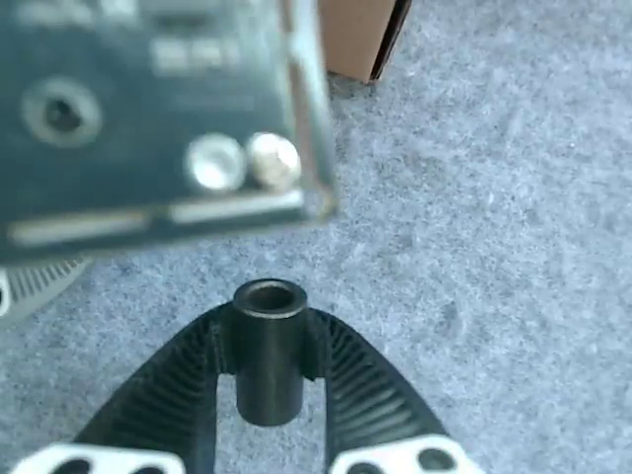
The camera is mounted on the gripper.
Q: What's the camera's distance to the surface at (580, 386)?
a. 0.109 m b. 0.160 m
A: b
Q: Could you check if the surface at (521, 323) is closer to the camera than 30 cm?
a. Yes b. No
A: a
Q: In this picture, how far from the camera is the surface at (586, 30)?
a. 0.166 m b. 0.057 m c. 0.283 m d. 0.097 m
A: a
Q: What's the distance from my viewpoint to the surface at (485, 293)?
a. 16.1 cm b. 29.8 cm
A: a
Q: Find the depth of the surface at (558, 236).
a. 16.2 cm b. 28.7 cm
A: a
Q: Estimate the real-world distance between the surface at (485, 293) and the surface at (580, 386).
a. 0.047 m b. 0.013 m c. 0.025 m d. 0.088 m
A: a
